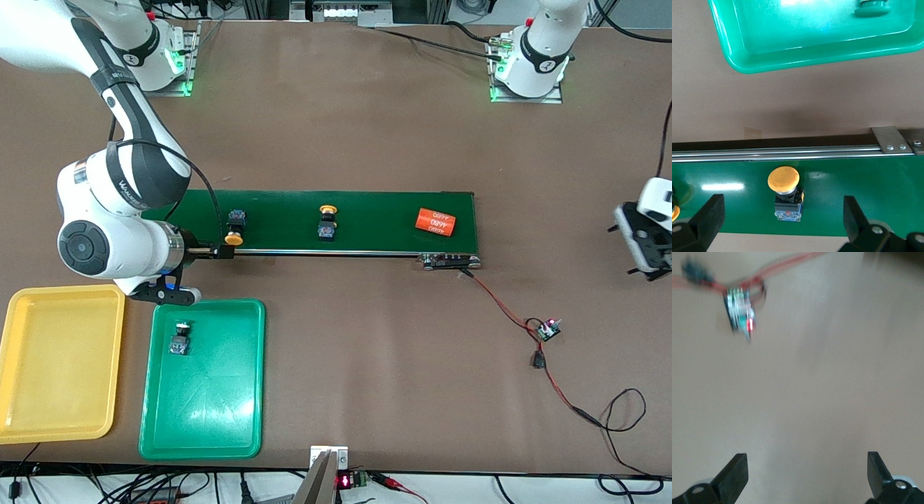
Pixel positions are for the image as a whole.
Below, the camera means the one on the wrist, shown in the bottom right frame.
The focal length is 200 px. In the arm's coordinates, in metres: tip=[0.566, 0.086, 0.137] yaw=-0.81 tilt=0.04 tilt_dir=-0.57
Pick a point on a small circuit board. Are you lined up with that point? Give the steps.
Small circuit board: pixel (740, 307)
Where the gripper would land: (811, 413)
Offset right in the picture ≈ -0.097 m
Offset up in the picture ≈ 0.157 m
Picture right, in the arm's axes = (cos(yaw), sin(yaw)) = (cos(-0.81), sin(-0.81)) = (0.689, -0.724)
Picture up, in the arm's axes = (-sin(yaw), cos(yaw)) = (0.724, 0.689)
Move = offset right · picture right + offset up · picture up = -0.097 · (0.689, -0.724) + 0.157 · (0.724, 0.689) = (0.047, 0.178) m
New position = tip + move = (0.566, 0.086) + (0.047, 0.178) = (0.613, 0.264) m
Length of the move = √(0.047² + 0.178²) = 0.184 m
Lined up (within 0.02 m)? 0.184 ≥ 0.02, so no
